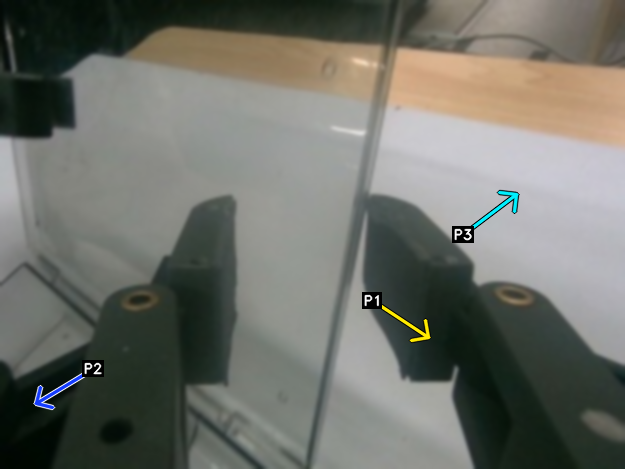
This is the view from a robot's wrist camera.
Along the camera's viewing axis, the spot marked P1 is 7.7 centimetres out.
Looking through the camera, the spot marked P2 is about 6.0 centimetres away.
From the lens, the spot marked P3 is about 22.7 centimetres away.
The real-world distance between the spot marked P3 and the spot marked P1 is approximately 17.5 centimetres.
